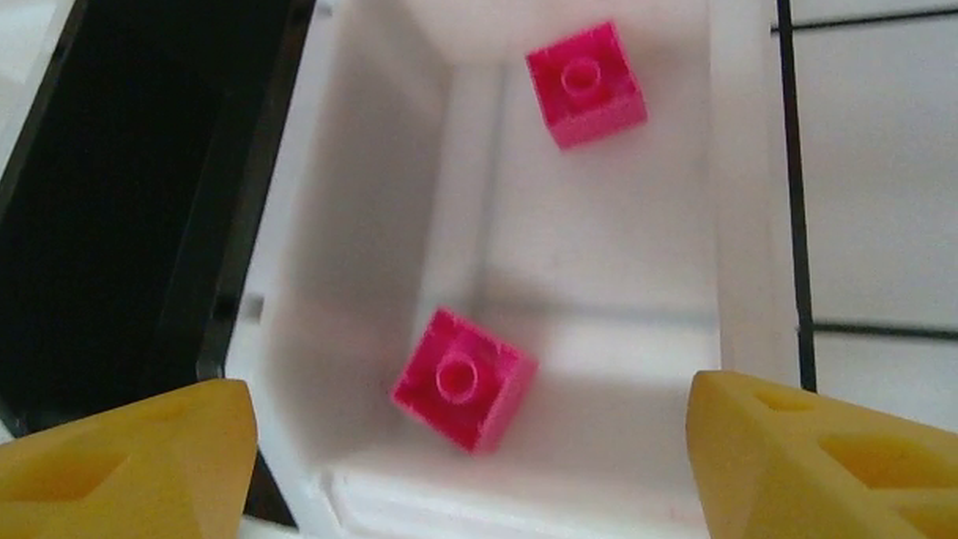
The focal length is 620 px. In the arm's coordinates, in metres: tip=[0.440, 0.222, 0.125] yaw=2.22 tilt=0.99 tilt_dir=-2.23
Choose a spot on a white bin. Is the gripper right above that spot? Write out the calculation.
White bin: at (616, 256)
Where the gripper would land: (604, 449)
Offset right in the picture: about 0.011 m
Offset up in the picture: about 0.058 m
Picture right, in the arm's axes = (cos(yaw), sin(yaw)) = (cos(2.22), sin(2.22)) = (-0.605, 0.797)
Picture up, in the arm's axes = (-sin(yaw), cos(yaw)) = (-0.797, -0.605)
Move = offset right * picture right + offset up * picture up = 0.011 * (-0.605, 0.797) + 0.058 * (-0.797, -0.605) = (-0.053, -0.026) m
Goal = tip + move = (0.440, 0.222) + (-0.053, -0.026) = (0.387, 0.196) m
Distance to move = sqrt((-0.053)^2 + (-0.026)^2) = 0.059 m
Lined up (within 0.02 m)? 0.059 >= 0.02, so no
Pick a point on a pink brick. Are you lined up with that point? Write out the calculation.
Pink brick: at (588, 90)
Where the gripper would land: (604, 449)
Offset right in the picture: about 0.013 m (measured in the arm's xy plane; from this camera angle, the point appears left of the landing spot)
Offset up in the picture: about 0.107 m
Picture right, in the arm's axes = (cos(yaw), sin(yaw)) = (cos(2.22), sin(2.22)) = (-0.605, 0.797)
Picture up, in the arm's axes = (-sin(yaw), cos(yaw)) = (-0.797, -0.605)
Move = offset right * picture right + offset up * picture up = 0.013 * (-0.605, 0.797) + 0.107 * (-0.797, -0.605) = (-0.093, -0.054) m
Goal = tip + move = (0.440, 0.222) + (-0.093, -0.054) = (0.347, 0.168) m
Distance to move = sqrt((-0.093)^2 + (-0.054)^2) = 0.108 m
Lined up (within 0.02 m)? 0.108 >= 0.02, so no
